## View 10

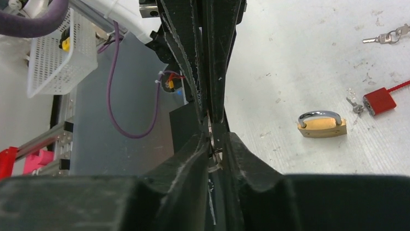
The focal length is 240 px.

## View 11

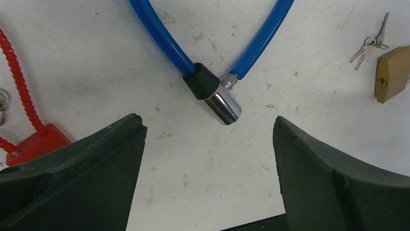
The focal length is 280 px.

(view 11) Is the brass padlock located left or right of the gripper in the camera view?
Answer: Right
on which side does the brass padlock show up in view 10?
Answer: Right
